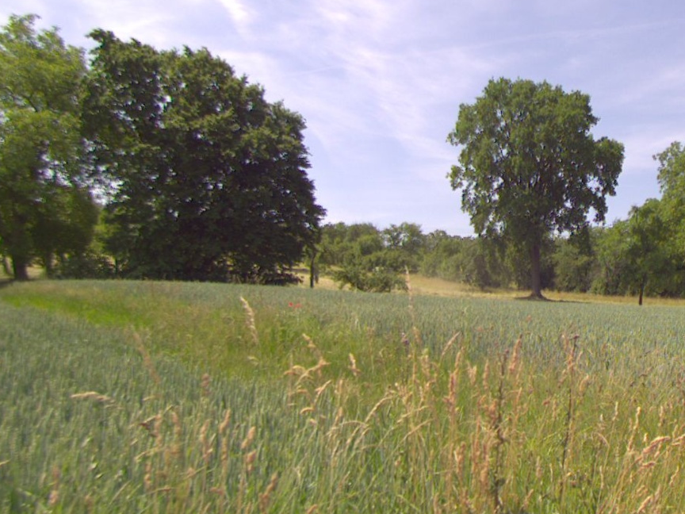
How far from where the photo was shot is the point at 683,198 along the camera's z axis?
222 feet

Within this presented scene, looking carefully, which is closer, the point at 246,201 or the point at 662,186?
the point at 246,201

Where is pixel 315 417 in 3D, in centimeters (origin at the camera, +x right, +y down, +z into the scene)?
(-16, 99, 509)

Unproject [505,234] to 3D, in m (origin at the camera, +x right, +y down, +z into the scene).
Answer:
(16.27, -2.26, 77.16)

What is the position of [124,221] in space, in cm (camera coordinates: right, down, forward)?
(-1135, -174, 4531)

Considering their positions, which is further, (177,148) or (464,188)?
(464,188)

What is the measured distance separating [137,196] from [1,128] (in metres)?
6.38

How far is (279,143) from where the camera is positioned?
42962 mm

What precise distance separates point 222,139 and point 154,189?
16.2ft

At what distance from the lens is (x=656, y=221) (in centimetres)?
6658

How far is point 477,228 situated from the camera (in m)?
73.4

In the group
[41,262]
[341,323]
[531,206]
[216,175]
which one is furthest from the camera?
[531,206]

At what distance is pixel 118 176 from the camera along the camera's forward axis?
146 feet

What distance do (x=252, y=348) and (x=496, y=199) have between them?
72.1 metres

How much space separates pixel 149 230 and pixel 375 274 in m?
15.4

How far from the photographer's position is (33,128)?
4169 cm

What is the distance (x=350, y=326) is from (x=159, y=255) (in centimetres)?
3278

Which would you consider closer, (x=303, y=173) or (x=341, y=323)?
(x=341, y=323)

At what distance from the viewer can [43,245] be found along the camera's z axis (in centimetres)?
4613

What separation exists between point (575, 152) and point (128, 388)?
63795 millimetres

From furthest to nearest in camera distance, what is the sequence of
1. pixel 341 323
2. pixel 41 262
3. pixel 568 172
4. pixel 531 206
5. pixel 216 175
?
pixel 568 172 → pixel 531 206 → pixel 41 262 → pixel 216 175 → pixel 341 323

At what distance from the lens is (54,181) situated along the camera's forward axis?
5022 centimetres

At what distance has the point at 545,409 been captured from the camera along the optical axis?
18.6 ft
